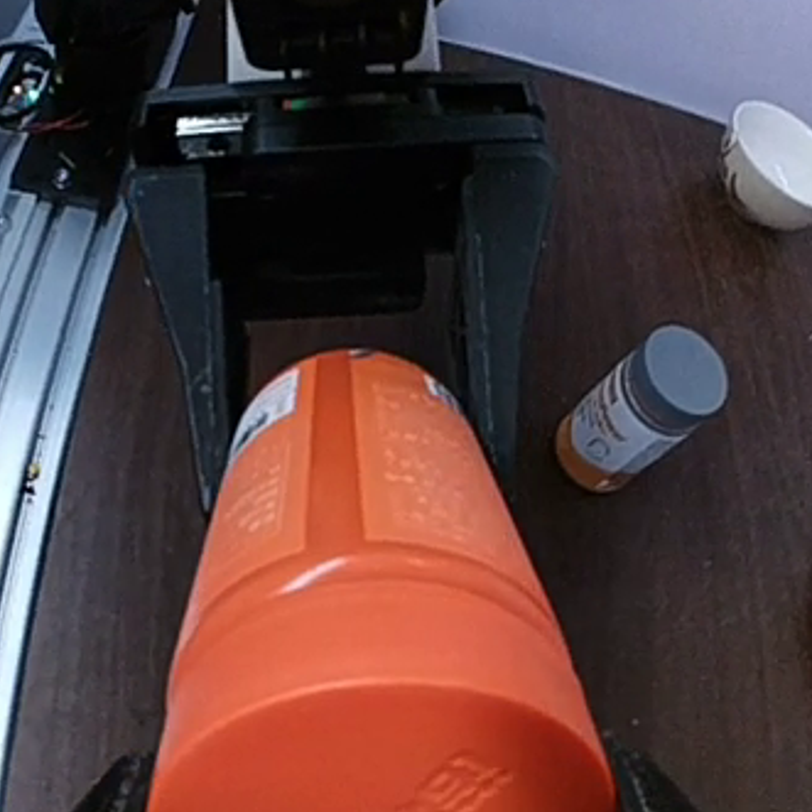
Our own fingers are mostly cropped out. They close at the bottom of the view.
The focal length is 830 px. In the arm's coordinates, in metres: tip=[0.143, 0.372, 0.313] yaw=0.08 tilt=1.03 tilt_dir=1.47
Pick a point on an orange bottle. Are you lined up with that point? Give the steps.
Orange bottle: at (381, 773)
Going straight down, the gripper lands at: (381, 795)
Gap right in the image ~ -0.007 m
Gap up in the image ~ 0.001 m
Image right, in the arm's axes = (cos(yaw), sin(yaw)) = (cos(0.08), sin(0.08)) = (0.997, 0.080)
Image up, in the arm's axes = (-sin(yaw), cos(yaw)) = (-0.080, 0.997)
Move = gap right * image right + gap up * image up = -0.007 * (0.997, 0.080) + 0.001 * (-0.080, 0.997) = (-0.007, 0.000) m
Target = tip + move = (0.143, 0.372) + (-0.007, 0.000) = (0.136, 0.372) m
Length of the move = sqrt((-0.007)**2 + 0.000**2) = 0.007 m
Lined up (within 0.02 m)? 0.007 < 0.02, so yes
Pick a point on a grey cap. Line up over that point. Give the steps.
Grey cap: at (680, 374)
Going straight down, the gripper lands at: (381, 795)
Gap right in the image ~ 0.212 m
Gap up in the image ~ 0.201 m
Image right, in the arm's axes = (cos(yaw), sin(yaw)) = (cos(0.08), sin(0.08)) = (0.997, 0.080)
Image up, in the arm's axes = (-sin(yaw), cos(yaw)) = (-0.080, 0.997)
Move = gap right * image right + gap up * image up = 0.212 * (0.997, 0.080) + 0.201 * (-0.080, 0.997) = (0.195, 0.217) m
Target = tip + move = (0.143, 0.372) + (0.195, 0.217) = (0.338, 0.589) m
Length of the move = sqrt(0.195**2 + 0.217**2) = 0.292 m
Lined up before moving (within 0.02 m)? 0.292 >= 0.02, so no
